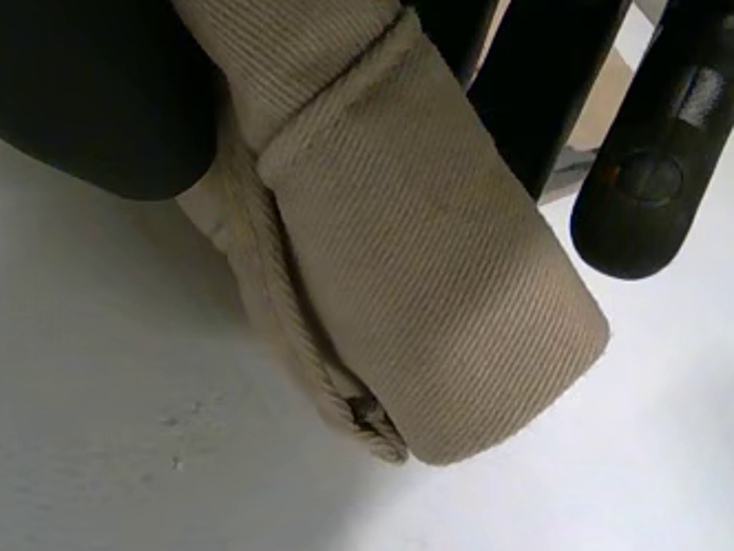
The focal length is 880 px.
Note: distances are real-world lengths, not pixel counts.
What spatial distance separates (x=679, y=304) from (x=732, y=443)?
61mm

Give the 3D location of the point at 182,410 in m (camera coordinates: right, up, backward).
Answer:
(-0.034, -0.024, -0.159)

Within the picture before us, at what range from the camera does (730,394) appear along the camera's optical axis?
0.32 meters

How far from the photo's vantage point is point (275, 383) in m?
0.18

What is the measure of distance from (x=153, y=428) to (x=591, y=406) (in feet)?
0.47

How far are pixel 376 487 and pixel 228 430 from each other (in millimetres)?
35

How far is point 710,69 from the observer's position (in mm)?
115

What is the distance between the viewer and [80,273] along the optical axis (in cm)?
16.2

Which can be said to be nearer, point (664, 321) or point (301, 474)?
point (301, 474)

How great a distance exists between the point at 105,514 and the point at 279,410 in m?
0.04

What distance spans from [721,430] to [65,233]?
0.23m

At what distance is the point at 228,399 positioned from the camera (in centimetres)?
16.8

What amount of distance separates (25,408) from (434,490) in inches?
3.52

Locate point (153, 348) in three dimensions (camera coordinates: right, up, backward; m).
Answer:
(-0.040, -0.014, -0.163)

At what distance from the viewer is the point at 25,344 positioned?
0.480ft

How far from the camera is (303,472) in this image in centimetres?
16.9

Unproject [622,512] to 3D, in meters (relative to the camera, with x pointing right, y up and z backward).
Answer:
(0.067, -0.062, -0.231)

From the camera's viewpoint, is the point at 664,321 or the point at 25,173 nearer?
the point at 25,173

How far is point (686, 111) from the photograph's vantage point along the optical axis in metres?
0.12

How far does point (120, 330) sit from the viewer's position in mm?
160
